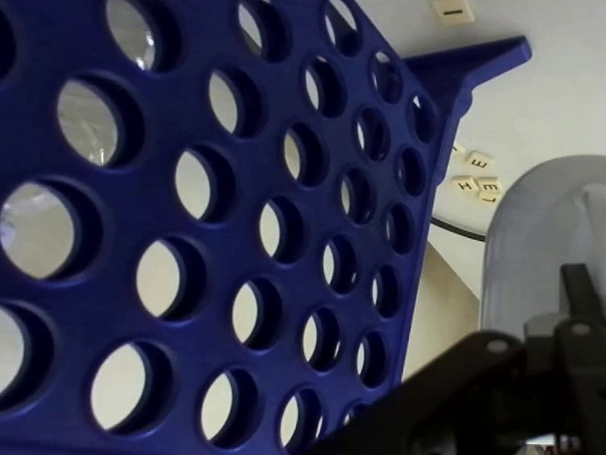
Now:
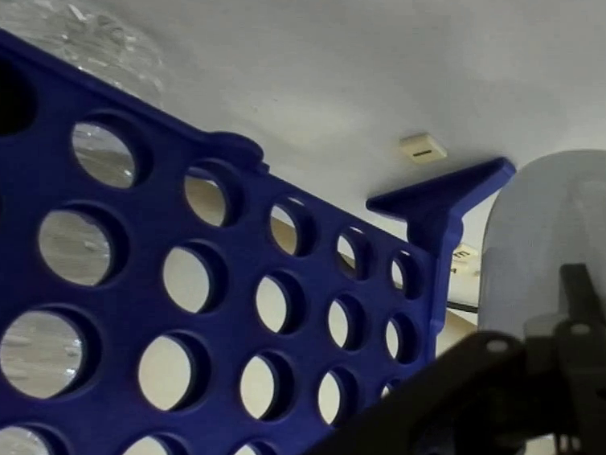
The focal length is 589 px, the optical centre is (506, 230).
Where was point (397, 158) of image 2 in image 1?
[426, 14]
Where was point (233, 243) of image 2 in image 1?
[294, 15]
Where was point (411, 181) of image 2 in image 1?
[431, 48]
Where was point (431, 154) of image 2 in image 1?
[460, 15]
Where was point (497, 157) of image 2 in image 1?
[519, 35]
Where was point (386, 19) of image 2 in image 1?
out of view
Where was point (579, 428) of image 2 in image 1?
on the gripper
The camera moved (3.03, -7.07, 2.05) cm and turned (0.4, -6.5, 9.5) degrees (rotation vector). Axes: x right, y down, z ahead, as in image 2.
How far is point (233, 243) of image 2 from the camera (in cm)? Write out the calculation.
In image 1: (294, 15)
Lens distortion: small
Corrected for the turn = (294, 15) rotated by (-0.4, 6.5, -9.5) degrees = (336, 58)
Shift in y = 58 - 243 = -185 px
Pixels from centre = 58 - 230 = -172 px
Depth = (focal length · move down - pixels from centre · move ahead) / shift = (589 · (-7.07) - (-172) · 2.05) / (-185) = (-4164.23 - (-352.6)) / (-185) = -3811.63 / (-185) = 20.6 cm
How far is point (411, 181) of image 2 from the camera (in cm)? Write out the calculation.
In image 1: (431, 48)
Lens distortion: small
Corrected for the turn = (431, 48) rotated by (-0.4, 6.5, -9.5) degrees = (470, 64)
Shift in y = 64 - 181 = -117 px
Pixels from centre = 64 - 230 = -166 px
Depth = (focal length · move down - pixels from centre · move ahead) / shift = (589 · (-7.07) - (-166) · 2.05) / (-117) = (-4164.23 - (-340.3)) / (-117) = -3823.93 / (-117) = 32.7 cm
